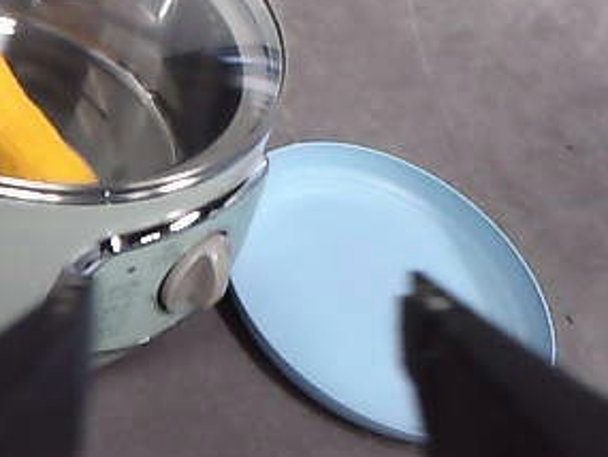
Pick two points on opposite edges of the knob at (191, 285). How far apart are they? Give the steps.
Physical size ≈ 3.6 cm
Opposite edges: (167, 310), (229, 248)
Size in the image = √((229 - 167)² + (310 - 248)²) = 88 px
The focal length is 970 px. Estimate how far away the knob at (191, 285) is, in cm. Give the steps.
Depth = focal length · physical size / size in the image = 970 · 3.6 / 88 = 39.7 cm
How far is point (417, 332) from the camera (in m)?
0.123
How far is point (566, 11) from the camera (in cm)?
90.4
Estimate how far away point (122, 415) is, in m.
0.437
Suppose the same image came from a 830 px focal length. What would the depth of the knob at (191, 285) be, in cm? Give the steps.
Depth = focal length · physical size / size in the image = 830 · 3.6 / 88 = 34.0 cm
